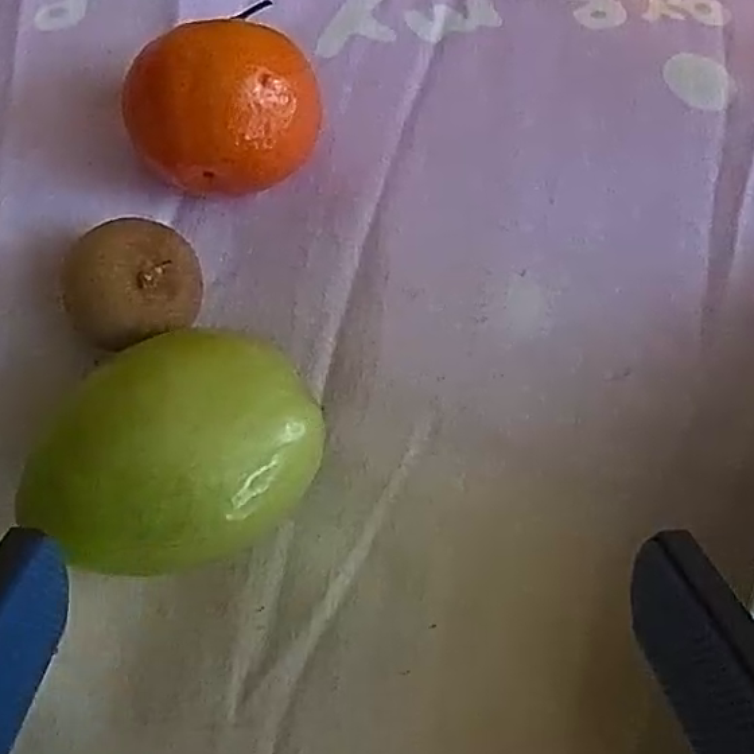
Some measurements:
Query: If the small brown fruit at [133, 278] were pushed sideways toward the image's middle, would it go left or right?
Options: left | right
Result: right
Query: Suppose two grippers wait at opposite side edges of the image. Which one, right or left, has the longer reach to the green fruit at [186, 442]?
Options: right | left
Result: right
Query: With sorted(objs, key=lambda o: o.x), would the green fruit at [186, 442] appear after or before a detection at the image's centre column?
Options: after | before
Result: before
